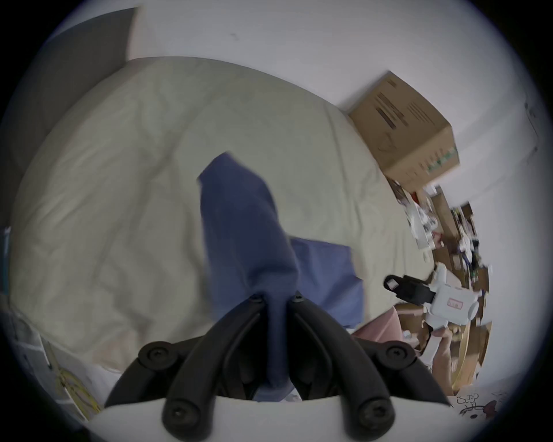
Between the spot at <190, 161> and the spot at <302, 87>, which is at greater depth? The spot at <302, 87>
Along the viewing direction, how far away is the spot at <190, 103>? 345 mm
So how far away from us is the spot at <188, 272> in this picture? 212 mm
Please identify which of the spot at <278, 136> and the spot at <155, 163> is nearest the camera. The spot at <155, 163>
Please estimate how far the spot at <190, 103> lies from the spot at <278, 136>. 280 mm
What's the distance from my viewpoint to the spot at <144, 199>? 216 mm
